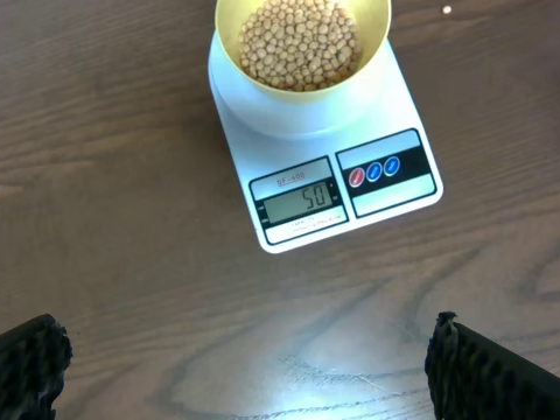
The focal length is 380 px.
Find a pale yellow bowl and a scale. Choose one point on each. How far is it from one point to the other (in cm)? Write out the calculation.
Pale yellow bowl: at (366, 19), depth ≈ 27.8 cm
Scale: at (335, 161), depth ≈ 30.3 cm
Gap in the image plane ≈ 10.4 cm
Depth gap = 30.3 - 27.8 = 2.5 cm
Total distance = sqrt(gap in the image plane^2 + depth gap^2) = sqrt(10.4^2 + 2.5^2) = 10.7 cm
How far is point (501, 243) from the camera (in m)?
0.302
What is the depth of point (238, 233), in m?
0.324
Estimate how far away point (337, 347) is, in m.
0.303
